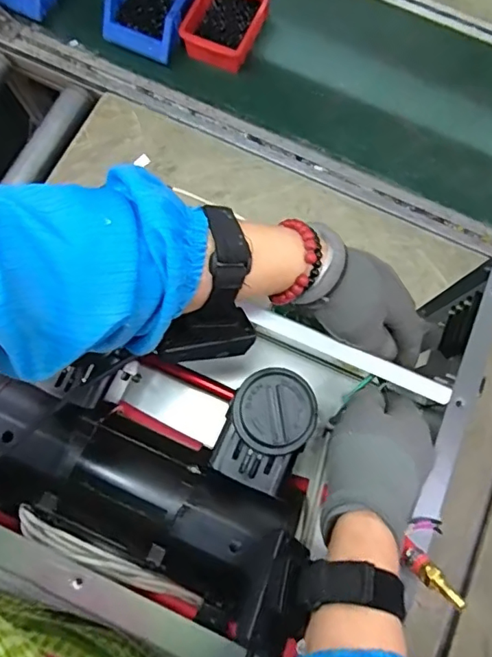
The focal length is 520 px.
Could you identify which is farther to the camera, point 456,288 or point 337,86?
point 337,86

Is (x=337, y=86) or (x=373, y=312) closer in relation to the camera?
(x=373, y=312)

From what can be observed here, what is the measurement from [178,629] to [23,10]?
2.723 ft

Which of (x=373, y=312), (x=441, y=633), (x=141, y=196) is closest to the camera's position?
(x=141, y=196)

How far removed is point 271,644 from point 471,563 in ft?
1.318

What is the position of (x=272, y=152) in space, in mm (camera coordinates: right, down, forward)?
(39, -258, 729)

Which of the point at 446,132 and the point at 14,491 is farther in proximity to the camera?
the point at 446,132

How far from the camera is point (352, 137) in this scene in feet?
2.387

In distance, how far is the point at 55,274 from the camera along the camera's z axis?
0.264 metres

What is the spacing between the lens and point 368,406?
15.51 inches

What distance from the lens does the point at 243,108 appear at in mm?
748

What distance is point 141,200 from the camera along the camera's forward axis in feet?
0.941

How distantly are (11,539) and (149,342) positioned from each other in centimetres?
18.8

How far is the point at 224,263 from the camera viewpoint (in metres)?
0.320

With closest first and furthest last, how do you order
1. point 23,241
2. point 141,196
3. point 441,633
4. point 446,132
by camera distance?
1. point 23,241
2. point 141,196
3. point 441,633
4. point 446,132

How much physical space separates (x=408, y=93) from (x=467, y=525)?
0.588 metres

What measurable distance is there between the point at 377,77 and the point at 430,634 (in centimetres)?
72.0

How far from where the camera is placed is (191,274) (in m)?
0.308

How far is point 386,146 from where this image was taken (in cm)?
72.5

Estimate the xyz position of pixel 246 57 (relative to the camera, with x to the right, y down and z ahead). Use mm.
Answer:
(1, -413, 748)

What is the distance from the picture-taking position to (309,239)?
34.7cm

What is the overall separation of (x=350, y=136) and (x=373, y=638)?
2.069 ft

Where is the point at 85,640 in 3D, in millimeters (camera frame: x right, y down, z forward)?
(-121, 235, 427)
